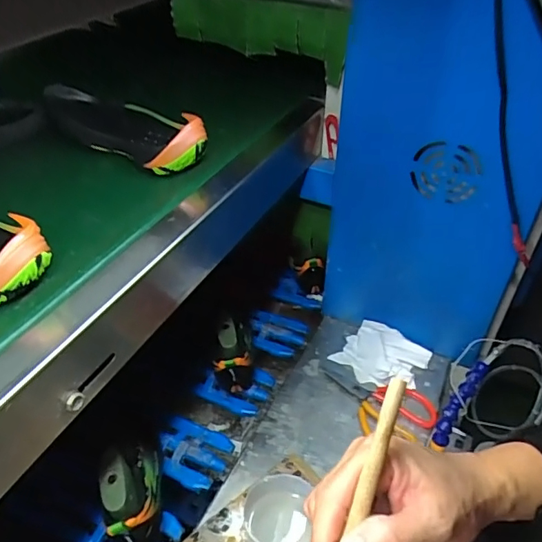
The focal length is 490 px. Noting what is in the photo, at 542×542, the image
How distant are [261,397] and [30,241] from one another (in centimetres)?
55.2

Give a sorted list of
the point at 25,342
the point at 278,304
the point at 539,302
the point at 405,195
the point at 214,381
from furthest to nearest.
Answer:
the point at 539,302 → the point at 278,304 → the point at 214,381 → the point at 405,195 → the point at 25,342

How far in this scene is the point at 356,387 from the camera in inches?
32.42

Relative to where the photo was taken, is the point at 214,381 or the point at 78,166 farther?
the point at 214,381

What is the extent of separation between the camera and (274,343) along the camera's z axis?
97.2cm

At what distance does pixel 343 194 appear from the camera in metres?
0.836

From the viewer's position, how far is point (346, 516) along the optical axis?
288 mm

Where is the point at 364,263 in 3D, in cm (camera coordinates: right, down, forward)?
(16.7, -1.4, 88.6)

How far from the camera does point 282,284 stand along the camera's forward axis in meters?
1.150

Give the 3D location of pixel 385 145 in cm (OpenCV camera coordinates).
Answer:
(15.3, -16.8, 66.0)

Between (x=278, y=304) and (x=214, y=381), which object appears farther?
(x=278, y=304)

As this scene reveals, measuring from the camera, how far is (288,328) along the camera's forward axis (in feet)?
3.322

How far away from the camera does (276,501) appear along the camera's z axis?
2.176ft

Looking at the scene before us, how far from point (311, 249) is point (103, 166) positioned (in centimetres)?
50.7

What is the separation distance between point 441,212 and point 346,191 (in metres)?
0.169

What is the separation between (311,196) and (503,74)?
14.83 inches

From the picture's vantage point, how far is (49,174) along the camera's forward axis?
0.642m

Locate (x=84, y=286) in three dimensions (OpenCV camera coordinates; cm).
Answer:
(-16.6, 1.4, 44.1)

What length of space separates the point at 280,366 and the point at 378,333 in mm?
234

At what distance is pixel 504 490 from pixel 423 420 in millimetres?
480

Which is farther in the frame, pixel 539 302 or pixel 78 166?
pixel 539 302

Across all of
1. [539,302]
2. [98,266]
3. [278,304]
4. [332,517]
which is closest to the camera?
[332,517]

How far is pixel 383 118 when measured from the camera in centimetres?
58.8
